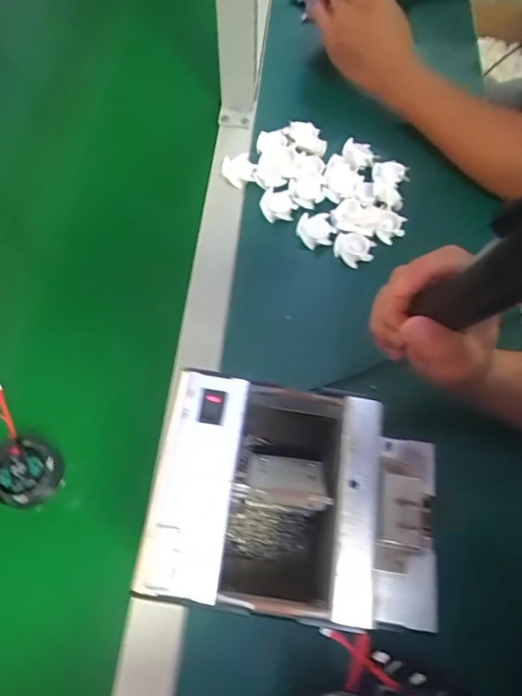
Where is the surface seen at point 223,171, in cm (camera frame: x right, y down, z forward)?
(-4.2, -19.9, 54.4)

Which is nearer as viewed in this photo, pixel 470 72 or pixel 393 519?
pixel 393 519

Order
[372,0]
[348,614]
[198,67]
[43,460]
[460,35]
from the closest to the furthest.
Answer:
1. [348,614]
2. [43,460]
3. [372,0]
4. [198,67]
5. [460,35]

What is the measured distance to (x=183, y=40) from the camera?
575mm

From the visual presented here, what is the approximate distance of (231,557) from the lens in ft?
1.091

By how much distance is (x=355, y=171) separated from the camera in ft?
1.763

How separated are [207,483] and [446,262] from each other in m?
0.193

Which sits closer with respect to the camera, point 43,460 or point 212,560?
point 212,560

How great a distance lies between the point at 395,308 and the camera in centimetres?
31.8

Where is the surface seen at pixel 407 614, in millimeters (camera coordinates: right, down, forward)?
(91, 165, 299)

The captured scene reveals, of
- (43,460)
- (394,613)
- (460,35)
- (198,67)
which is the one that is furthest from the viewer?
(460,35)

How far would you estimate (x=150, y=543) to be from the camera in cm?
24.9

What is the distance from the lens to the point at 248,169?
54.5cm

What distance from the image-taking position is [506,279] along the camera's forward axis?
24.1 cm

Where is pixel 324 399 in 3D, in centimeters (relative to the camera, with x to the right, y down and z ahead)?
(3.9, 3.2, 29.5)

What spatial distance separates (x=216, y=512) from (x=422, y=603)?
150 millimetres

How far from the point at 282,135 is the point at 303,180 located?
0.073 m

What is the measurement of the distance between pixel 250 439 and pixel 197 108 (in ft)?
1.713

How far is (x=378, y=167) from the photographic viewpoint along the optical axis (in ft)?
1.771

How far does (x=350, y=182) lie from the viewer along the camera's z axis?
0.531 m

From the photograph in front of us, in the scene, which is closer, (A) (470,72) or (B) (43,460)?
(B) (43,460)

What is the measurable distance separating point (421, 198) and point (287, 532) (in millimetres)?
383

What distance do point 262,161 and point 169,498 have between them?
41.3cm
